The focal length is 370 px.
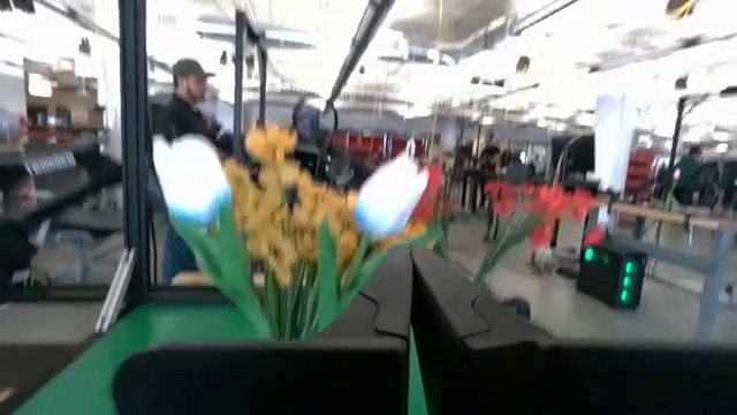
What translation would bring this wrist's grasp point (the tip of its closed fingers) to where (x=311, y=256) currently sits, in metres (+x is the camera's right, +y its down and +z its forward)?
(-0.050, 0.018, 0.160)

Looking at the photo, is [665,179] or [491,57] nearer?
[665,179]

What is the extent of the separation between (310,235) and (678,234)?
3776 millimetres

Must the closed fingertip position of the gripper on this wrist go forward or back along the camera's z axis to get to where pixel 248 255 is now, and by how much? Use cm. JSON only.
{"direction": "forward", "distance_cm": 12.5}

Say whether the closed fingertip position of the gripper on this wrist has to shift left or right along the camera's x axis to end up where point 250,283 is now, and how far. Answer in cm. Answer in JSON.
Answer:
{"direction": "left", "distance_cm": 8.5}

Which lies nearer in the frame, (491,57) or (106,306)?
(106,306)

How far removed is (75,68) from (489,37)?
16.634 feet

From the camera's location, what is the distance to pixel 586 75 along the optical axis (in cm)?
459.8

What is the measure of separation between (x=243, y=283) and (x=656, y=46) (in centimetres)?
542.9

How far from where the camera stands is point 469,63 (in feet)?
16.840

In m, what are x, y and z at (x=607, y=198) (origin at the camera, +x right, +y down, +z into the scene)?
(2.237, -0.066, 3.461)

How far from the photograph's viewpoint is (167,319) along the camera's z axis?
678mm

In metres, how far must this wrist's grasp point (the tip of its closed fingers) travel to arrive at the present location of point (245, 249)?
0.150

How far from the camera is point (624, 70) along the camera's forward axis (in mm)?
4351

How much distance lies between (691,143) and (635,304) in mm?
1711

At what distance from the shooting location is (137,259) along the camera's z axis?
728 millimetres

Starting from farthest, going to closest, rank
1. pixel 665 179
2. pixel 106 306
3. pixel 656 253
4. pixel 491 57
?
1. pixel 491 57
2. pixel 665 179
3. pixel 656 253
4. pixel 106 306

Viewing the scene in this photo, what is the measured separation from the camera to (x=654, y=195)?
3385mm

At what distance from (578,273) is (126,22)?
3748 millimetres

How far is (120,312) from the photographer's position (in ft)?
2.275

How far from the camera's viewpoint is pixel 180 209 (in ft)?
0.667

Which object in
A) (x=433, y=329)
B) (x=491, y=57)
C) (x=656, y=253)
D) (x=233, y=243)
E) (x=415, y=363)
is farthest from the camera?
(x=491, y=57)

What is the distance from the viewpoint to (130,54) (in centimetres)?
67.1

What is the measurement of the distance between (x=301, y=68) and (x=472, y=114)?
2402 mm

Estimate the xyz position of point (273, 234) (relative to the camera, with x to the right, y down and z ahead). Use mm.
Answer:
(-66, 20, 263)

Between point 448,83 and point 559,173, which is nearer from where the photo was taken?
point 559,173

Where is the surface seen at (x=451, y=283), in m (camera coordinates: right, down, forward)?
(0.018, 0.017, 0.081)
